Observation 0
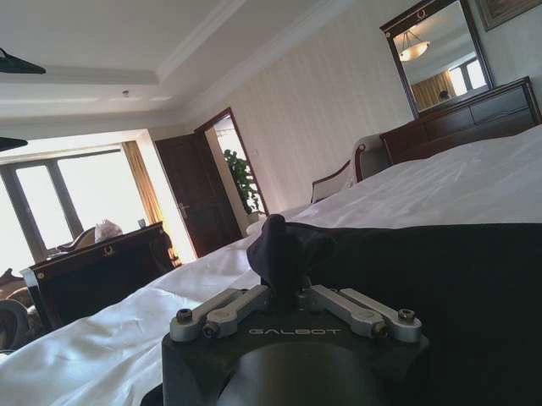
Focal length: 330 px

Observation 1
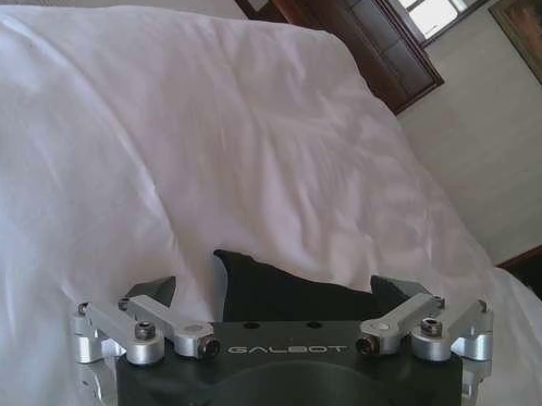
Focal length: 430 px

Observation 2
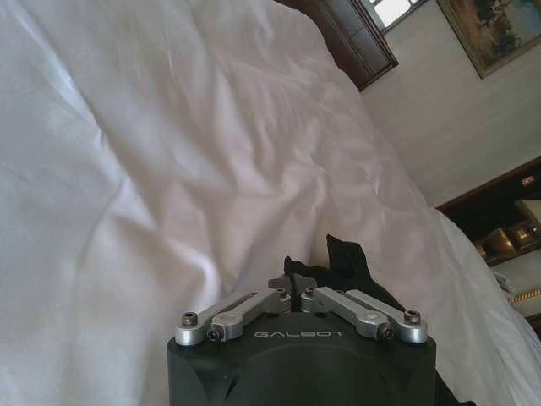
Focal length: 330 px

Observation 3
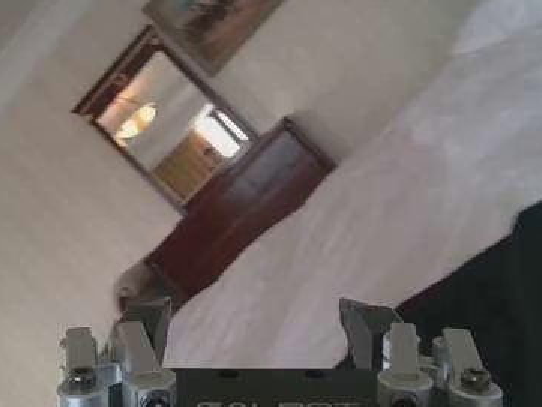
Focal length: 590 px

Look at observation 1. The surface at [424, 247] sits 0.74 metres from the camera.
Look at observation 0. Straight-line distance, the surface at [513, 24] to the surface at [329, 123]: 1.86 metres.
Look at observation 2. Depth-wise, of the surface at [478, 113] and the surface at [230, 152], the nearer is the surface at [230, 152].
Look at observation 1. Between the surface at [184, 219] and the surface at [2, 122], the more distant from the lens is the surface at [184, 219].
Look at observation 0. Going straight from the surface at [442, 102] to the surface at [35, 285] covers 3.86 metres.
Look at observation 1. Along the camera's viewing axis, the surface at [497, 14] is 2.99 metres out.
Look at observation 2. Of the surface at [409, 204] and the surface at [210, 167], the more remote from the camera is the surface at [409, 204].
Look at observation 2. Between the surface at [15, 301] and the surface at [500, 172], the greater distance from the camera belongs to the surface at [500, 172].
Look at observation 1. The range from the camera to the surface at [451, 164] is 3.42 metres.
